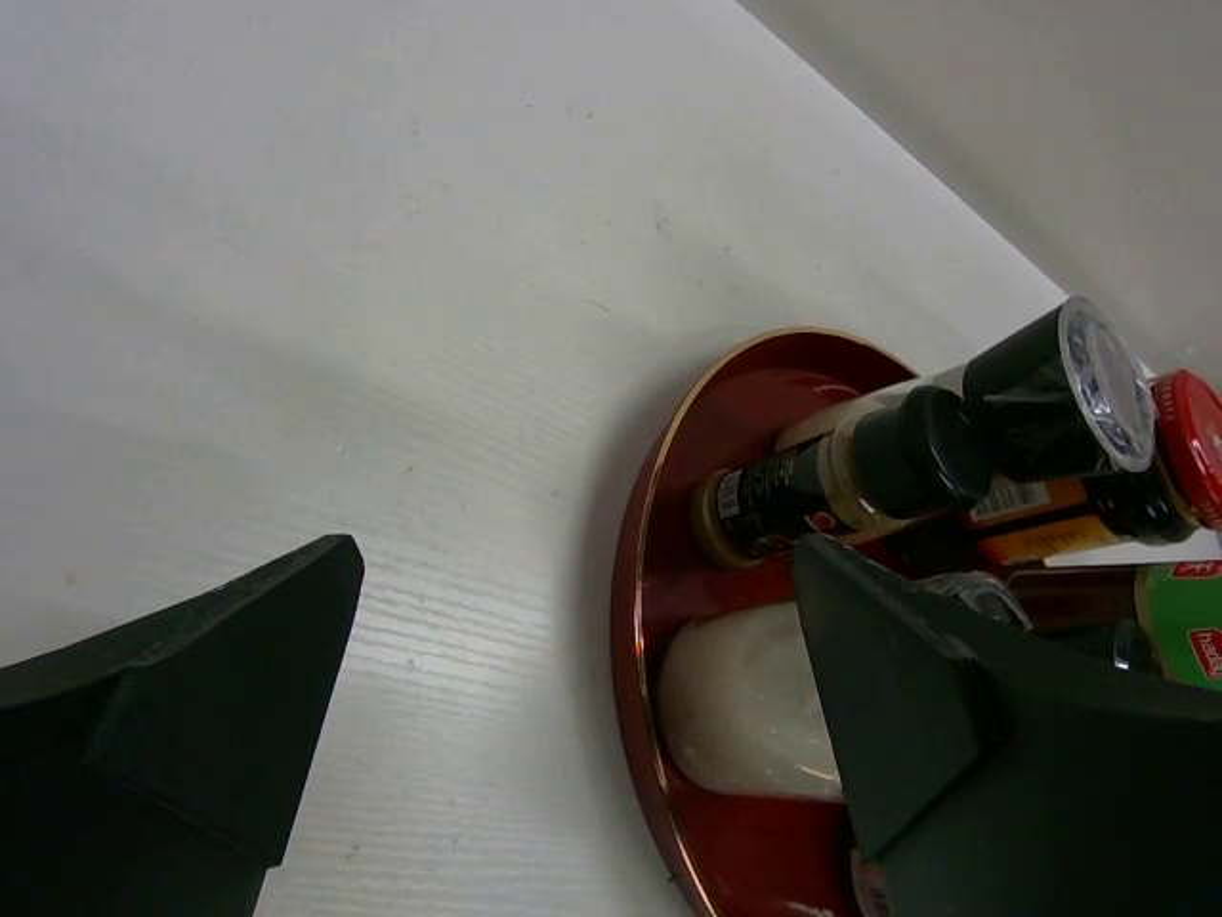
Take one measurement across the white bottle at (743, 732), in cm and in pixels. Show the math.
Physical span ≈ 5.9 cm
Opposite edges: (715, 617), (759, 795)
Span in the image = √((759 − 715)² + (795 − 617)²) = 183 px
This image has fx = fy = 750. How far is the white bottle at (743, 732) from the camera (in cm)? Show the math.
Distance = focal length × physical span ÷ span in the image = 750 × 5.9 ÷ 183 = 24.2 cm
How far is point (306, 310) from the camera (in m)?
0.23
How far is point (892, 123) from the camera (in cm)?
54.2
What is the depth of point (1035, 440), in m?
0.24
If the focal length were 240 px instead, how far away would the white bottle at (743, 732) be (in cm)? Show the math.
Distance = focal length × physical span ÷ span in the image = 240 × 5.9 ÷ 183 = 7.7 cm
